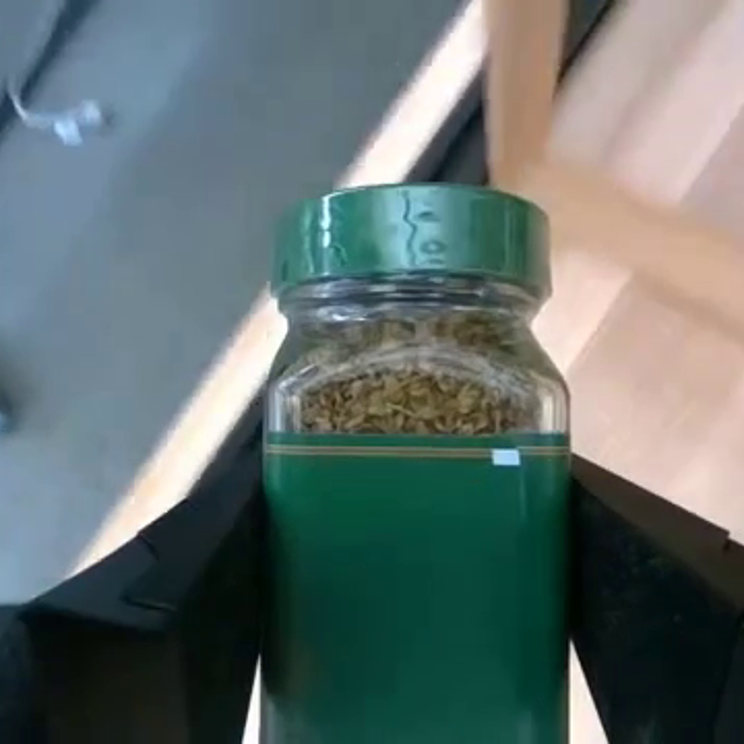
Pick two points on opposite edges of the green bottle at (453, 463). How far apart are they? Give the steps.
True size ~ 4.2 cm
Edges: (261, 463), (569, 463)
Size in pixels = 569 - 261 = 308 px
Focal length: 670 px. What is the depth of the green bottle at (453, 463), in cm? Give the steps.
Distance from the camera = focal length * true size / size in pixels = 670 * 4.2 / 308 = 9.1 cm
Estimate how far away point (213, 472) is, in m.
0.22
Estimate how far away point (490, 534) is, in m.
0.08
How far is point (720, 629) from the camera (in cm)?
6.3
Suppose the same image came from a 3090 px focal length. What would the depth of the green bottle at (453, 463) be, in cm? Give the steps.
Distance from the camera = focal length * true size / size in pixels = 3090 * 4.2 / 308 = 42.1 cm
